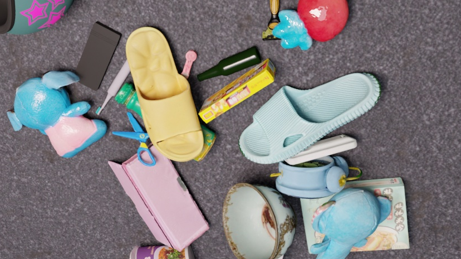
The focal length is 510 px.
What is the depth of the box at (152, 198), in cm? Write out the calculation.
Edge pixels: (134, 154), (189, 244)
Actual size ~ 23.0 cm
Size in the image = sqrt((189 - 134)**2 + (244 - 154)**2) = 105 px
Depth = focal length * actual size / size in the image = 510 * 23.0 / 105 = 111.7 cm
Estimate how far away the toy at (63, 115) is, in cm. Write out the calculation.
Edge pixels: (31, 78), (75, 155)
Actual size ~ 18.3 cm
Size in the image = sqrt((75 - 31)**2 + (155 - 78)**2) = 89 px
Depth = focal length * actual size / size in the image = 510 * 18.3 / 89 = 104.9 cm
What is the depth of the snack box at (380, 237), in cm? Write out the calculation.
Edge pixels: (302, 215), (407, 215)
Actual size ~ 21.1 cm
Size in the image = 407 - 302 = 105 px
Depth = focal length * actual size / size in the image = 510 * 21.1 / 105 = 102.5 cm
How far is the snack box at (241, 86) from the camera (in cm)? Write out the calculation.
Edge pixels: (199, 115), (274, 67)
Actual size ~ 16.6 cm
Size in the image = sqrt((274 - 199)**2 + (115 - 67)**2) = 89 px
Depth = focal length * actual size / size in the image = 510 * 16.6 / 89 = 95.1 cm
